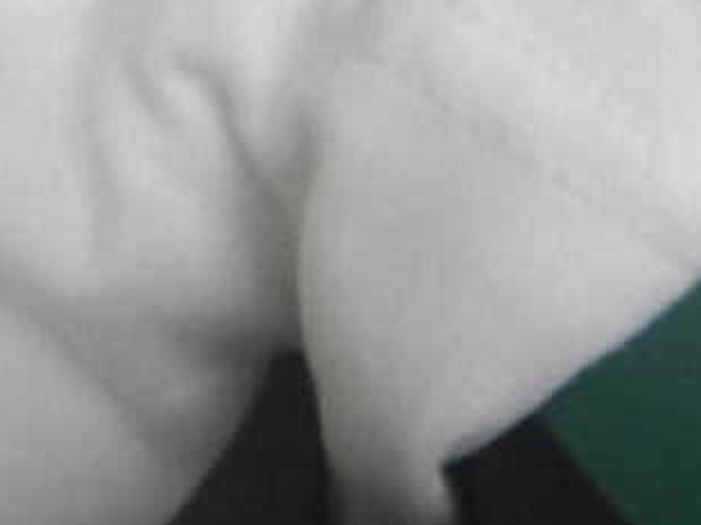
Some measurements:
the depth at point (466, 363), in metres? Around 0.104 metres.
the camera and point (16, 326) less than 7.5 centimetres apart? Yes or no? No.
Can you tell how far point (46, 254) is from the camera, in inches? Around 4.9 inches.
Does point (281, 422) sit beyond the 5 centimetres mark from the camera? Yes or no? Yes.
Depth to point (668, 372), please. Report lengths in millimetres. Around 144 millimetres.
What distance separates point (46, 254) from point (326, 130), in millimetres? Around 36 millimetres.
